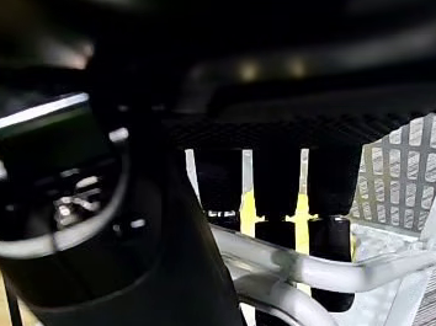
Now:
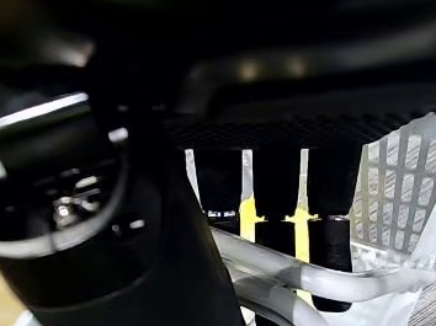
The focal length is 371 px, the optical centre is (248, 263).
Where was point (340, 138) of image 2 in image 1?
on the gripper
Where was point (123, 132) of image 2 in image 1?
on the gripper
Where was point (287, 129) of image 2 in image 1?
on the gripper
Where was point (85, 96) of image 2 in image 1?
on the gripper
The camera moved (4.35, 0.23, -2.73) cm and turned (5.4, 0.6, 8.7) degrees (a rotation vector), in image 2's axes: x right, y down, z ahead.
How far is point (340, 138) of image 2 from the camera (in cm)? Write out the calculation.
Same point in image 1: it moves with the camera, so can't triangulate
Depth ≈ 7.6 cm
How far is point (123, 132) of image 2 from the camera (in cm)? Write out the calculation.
Same point in image 1: it moves with the camera, so can't triangulate
Depth ≈ 5.5 cm
